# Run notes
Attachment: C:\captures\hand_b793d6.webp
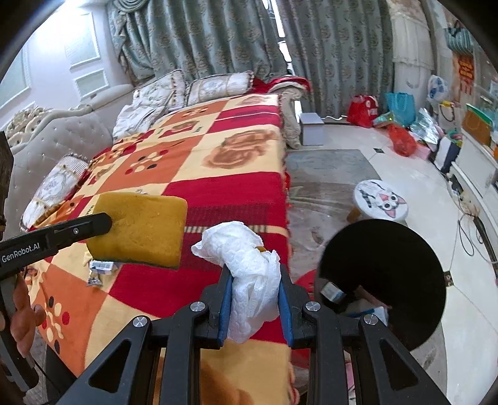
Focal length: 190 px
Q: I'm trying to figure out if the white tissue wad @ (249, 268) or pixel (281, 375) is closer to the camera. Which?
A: the white tissue wad @ (249, 268)
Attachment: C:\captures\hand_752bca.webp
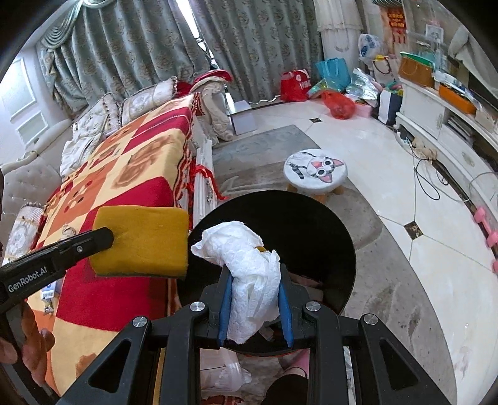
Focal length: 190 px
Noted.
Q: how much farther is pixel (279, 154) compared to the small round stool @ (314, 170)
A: 15.4 in
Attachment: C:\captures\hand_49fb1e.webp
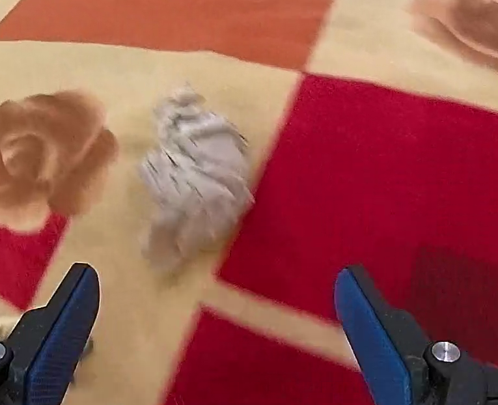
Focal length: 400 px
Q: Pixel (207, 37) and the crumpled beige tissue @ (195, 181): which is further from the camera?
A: pixel (207, 37)
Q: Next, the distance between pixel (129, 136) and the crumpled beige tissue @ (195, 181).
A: 3.1 in
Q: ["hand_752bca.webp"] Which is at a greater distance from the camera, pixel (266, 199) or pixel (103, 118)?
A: pixel (103, 118)
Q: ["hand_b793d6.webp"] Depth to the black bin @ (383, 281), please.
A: 11.5 in
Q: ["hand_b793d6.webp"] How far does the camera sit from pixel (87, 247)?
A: 5.2 in
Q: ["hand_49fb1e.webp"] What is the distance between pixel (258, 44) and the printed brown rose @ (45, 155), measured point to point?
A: 5.7 in
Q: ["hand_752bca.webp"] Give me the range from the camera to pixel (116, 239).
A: 5.5 in
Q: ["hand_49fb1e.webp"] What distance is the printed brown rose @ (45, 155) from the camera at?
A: 8.5 in
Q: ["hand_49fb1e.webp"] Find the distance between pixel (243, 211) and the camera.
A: 6.8 in
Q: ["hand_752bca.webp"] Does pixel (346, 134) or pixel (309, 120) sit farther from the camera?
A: pixel (309, 120)
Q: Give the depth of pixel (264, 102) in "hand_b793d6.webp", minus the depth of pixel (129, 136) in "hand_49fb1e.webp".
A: 20.8 in
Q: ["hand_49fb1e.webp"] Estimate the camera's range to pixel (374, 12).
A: 9.1 in
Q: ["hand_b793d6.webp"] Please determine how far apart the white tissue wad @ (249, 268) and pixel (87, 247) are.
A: 6.2 in
